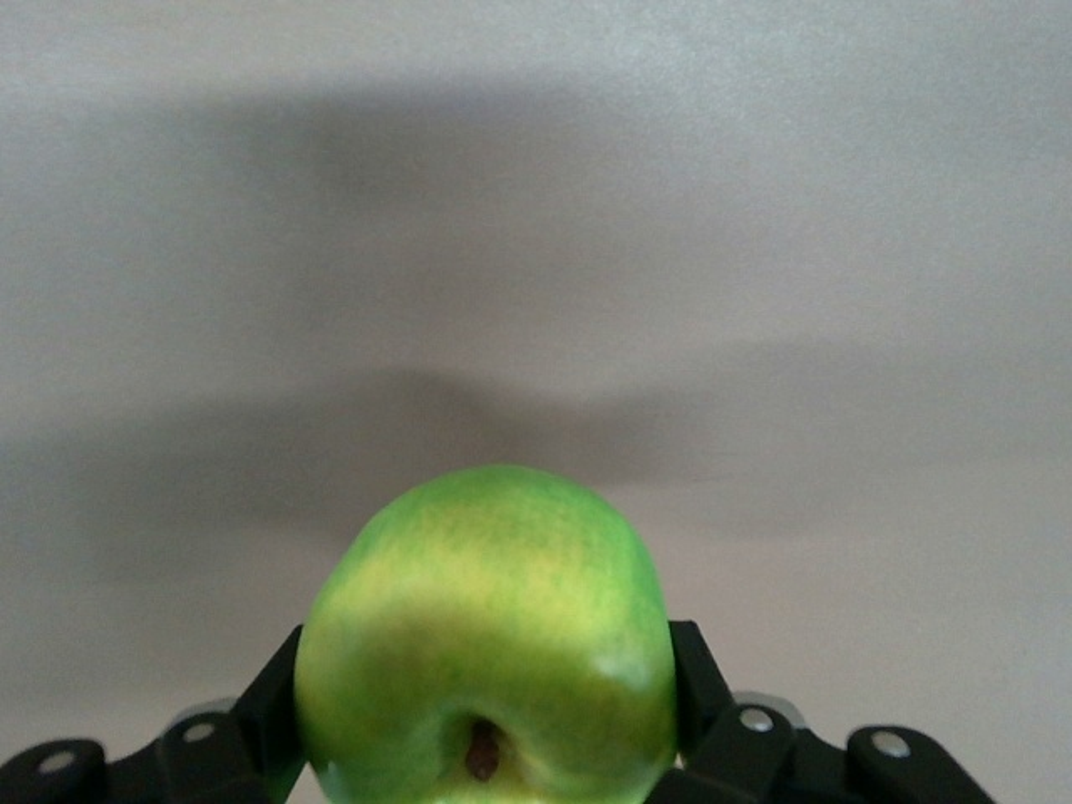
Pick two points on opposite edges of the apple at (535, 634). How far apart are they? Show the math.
Real span ≈ 7.0 cm
Endpoints: (302, 634), (669, 634)
Span in the image = 669 − 302 = 367 px
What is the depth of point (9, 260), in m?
0.204
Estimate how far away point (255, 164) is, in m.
0.193
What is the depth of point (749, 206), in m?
0.200
